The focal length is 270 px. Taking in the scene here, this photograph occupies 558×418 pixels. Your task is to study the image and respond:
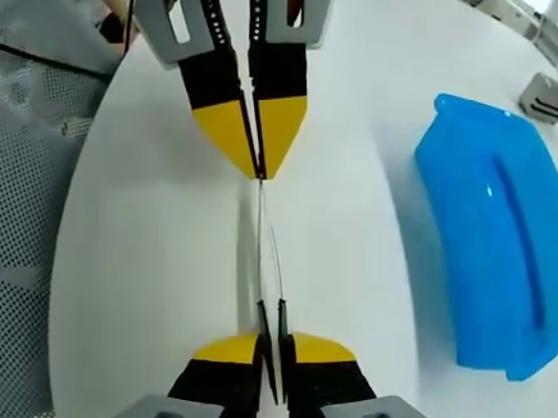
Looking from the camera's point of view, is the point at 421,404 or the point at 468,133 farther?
the point at 468,133

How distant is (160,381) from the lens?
0.108m

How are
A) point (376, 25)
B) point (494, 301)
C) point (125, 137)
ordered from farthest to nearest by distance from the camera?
point (376, 25) > point (125, 137) > point (494, 301)

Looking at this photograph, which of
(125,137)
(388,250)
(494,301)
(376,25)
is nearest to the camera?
(494,301)

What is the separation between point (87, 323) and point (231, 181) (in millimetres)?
122

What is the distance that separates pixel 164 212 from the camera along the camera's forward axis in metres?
0.148

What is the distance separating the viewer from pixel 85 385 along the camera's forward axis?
0.098 m

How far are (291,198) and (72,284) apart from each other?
0.473 ft

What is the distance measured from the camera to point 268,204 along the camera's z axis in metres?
0.155

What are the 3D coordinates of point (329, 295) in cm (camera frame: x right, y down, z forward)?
(2.6, 4.5, 13.5)

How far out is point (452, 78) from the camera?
0.785 feet

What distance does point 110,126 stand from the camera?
6.89 inches

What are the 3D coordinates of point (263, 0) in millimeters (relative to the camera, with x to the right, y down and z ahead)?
(-5, -78, 80)

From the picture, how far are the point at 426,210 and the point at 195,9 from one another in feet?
0.559

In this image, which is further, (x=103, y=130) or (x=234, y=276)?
(x=103, y=130)

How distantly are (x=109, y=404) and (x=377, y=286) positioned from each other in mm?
163

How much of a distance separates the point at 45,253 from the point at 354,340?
0.675 feet

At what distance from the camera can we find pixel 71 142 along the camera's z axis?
17.9 cm

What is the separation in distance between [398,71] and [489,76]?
0.191m

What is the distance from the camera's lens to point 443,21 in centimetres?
33.9

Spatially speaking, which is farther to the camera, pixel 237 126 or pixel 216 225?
pixel 216 225

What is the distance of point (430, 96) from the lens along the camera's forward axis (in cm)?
21.6

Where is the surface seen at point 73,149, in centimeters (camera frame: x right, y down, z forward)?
(-17.5, -5.0, 17.9)
